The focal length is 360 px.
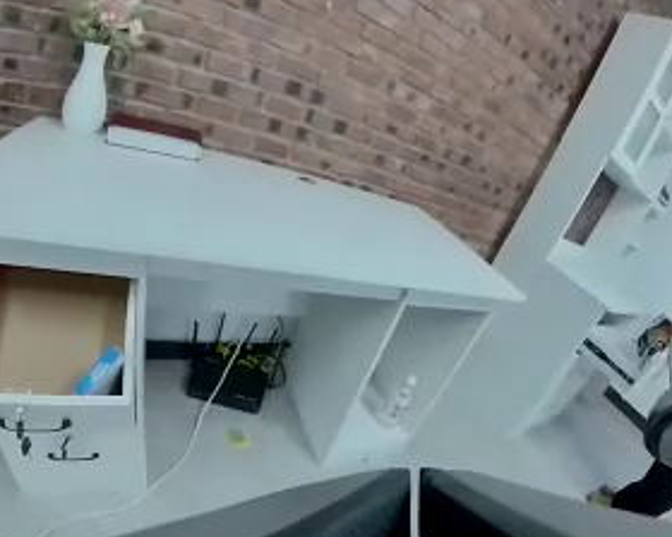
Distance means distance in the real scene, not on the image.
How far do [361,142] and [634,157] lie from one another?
145.2 centimetres

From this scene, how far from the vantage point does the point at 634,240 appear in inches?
78.13

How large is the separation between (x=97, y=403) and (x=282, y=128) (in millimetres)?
985

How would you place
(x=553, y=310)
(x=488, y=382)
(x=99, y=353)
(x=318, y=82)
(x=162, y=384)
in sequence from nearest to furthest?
(x=99, y=353)
(x=318, y=82)
(x=162, y=384)
(x=553, y=310)
(x=488, y=382)

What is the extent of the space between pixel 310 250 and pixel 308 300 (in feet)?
2.23

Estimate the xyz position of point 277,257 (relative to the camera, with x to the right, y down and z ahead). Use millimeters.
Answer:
(-112, -21, 707)

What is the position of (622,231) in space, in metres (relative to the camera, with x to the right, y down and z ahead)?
(1.910, -0.291, 1.986)

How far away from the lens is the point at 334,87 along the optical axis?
1201 millimetres

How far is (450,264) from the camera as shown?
3.400 feet

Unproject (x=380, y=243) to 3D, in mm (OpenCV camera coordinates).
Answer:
(118, -69, 979)

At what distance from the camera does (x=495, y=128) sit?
1.53 metres

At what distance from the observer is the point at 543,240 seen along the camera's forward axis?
5.380 feet

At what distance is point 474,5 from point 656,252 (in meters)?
2.24

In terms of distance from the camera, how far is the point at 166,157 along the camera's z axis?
948mm

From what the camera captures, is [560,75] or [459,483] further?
[560,75]

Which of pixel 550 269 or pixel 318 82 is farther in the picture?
pixel 550 269

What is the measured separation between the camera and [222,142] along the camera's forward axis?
3.822 feet

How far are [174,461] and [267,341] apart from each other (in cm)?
60.8

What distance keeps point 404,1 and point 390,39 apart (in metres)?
0.14

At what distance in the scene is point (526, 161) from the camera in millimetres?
1711

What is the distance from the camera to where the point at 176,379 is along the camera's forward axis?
1.38 meters

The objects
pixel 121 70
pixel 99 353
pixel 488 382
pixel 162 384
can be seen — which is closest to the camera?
pixel 99 353
